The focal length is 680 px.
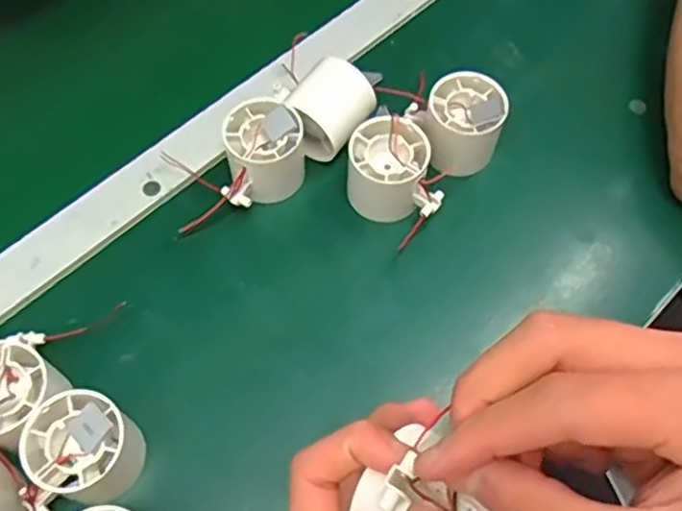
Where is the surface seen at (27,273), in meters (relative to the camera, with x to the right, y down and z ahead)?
(-0.215, 0.012, 0.467)

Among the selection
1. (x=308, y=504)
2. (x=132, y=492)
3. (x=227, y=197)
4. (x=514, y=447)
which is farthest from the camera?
(x=227, y=197)

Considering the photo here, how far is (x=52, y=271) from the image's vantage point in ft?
1.54

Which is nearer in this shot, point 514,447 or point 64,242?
point 514,447

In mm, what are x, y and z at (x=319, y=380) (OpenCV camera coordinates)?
(-14, 80, 439)

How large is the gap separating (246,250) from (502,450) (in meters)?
0.29

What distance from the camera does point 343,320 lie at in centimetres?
45.3

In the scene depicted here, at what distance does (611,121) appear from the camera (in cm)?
53.3

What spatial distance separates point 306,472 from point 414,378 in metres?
0.19

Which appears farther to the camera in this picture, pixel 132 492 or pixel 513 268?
pixel 513 268

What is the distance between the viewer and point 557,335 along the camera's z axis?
219mm

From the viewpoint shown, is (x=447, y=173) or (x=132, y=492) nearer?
(x=132, y=492)

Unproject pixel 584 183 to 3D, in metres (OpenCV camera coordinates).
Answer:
(0.180, -0.053, 0.504)

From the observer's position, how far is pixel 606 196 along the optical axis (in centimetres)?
49.9

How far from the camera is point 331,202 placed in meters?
0.49

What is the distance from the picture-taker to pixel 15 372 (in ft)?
1.29

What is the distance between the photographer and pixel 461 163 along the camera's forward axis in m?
0.49

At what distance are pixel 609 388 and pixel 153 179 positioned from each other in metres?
0.38

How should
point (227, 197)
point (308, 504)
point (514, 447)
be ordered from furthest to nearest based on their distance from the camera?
point (227, 197) → point (308, 504) → point (514, 447)

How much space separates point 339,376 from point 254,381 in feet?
0.18

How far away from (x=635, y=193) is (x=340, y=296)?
23.2 centimetres

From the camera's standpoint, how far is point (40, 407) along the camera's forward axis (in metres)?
0.37

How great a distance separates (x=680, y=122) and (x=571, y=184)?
0.08m
